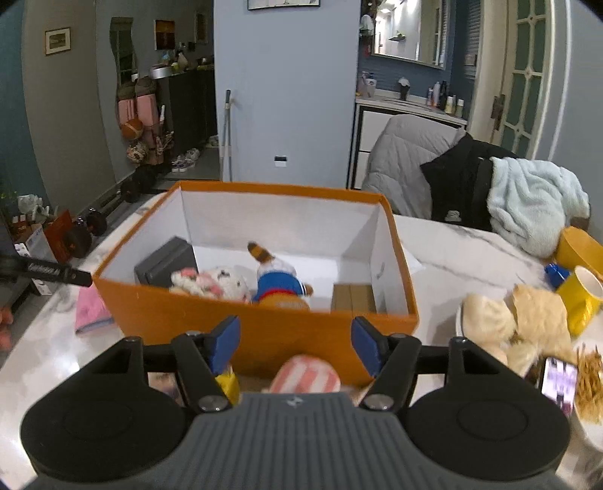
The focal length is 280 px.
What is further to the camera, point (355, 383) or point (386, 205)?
point (386, 205)

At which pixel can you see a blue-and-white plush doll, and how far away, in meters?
[279,283], 0.311 meters

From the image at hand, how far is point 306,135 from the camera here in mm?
1747

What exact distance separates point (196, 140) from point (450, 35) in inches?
113.25

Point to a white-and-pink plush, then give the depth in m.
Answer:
(214,283), 0.289 m

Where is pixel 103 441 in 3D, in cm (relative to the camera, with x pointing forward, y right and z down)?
(3.6, -3.8, 3.7)

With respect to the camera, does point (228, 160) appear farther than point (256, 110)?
Yes

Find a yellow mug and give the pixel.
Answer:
[580, 297]

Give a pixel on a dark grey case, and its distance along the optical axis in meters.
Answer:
[165,264], 0.295 meters

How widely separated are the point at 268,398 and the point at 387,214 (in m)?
0.314

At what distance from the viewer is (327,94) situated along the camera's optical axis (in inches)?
60.93

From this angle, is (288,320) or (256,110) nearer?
(288,320)

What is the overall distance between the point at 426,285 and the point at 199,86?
11.120ft

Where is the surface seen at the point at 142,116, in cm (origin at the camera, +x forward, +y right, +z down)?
(220.7, -152.5, -134.7)

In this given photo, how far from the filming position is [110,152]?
80.27 inches

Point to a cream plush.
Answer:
(540,319)

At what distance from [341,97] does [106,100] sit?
2035 mm

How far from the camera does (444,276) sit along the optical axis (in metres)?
0.409

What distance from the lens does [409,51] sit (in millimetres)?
1727

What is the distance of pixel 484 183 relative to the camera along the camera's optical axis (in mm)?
556

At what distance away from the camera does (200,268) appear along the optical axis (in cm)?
40.4

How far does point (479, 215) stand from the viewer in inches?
23.14
